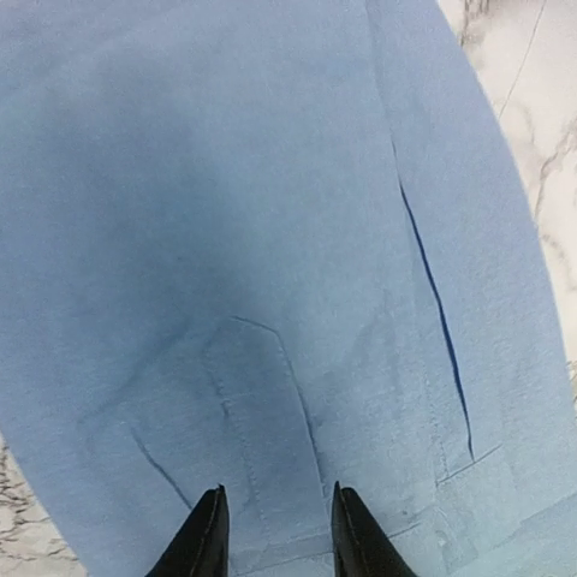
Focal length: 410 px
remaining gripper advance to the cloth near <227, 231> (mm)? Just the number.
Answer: 88
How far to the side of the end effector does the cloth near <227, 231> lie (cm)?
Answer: 2.0 to the left
